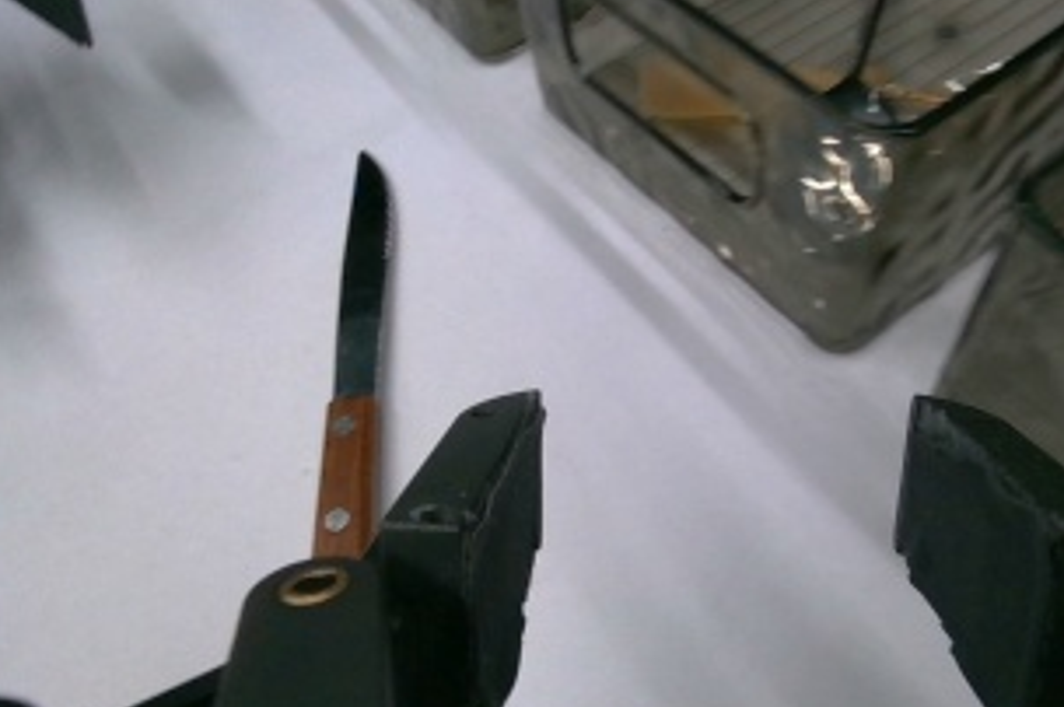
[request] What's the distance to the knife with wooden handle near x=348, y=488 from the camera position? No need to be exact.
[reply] ~19cm
